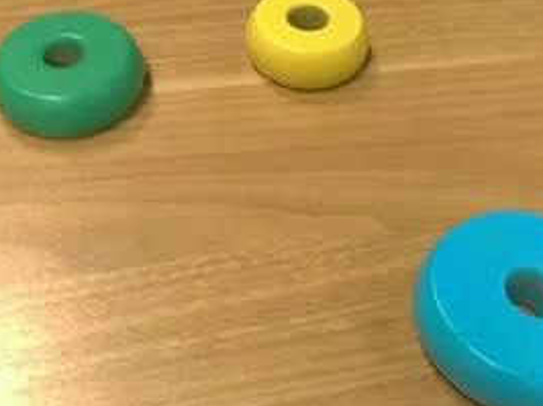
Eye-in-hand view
Input: distance camera the spot at <282, 184>
Output: roughly 28 cm
Input: is the spot at <113, 192> closer than 67 cm to the camera
Output: yes
Input: Quick one: depth of the spot at <88, 151>?
Output: roughly 28 cm
Input: The spot at <166, 74> — depth?
Output: roughly 31 cm
